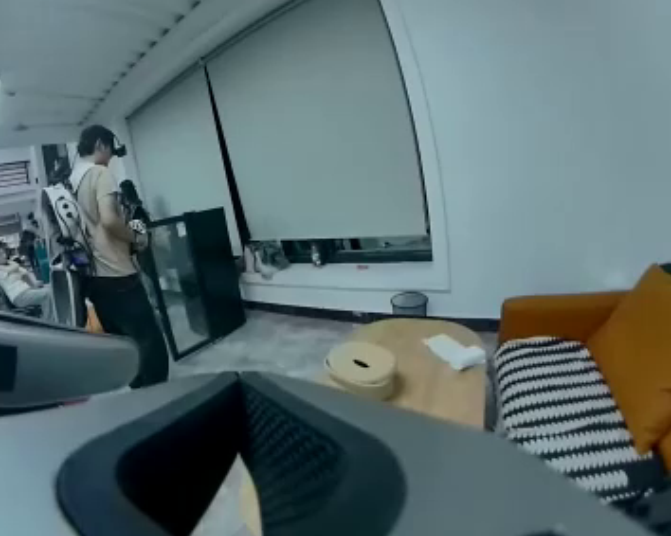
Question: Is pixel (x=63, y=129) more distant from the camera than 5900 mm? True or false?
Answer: false

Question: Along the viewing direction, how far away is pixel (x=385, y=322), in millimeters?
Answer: That's 1267 mm.

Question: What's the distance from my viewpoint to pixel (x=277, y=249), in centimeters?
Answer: The depth is 243.5 cm.

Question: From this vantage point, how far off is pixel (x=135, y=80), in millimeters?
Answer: Maybe 2346 mm.

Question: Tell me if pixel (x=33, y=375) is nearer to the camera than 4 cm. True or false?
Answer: false

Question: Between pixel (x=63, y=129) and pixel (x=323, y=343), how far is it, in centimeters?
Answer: approx 475.4 cm

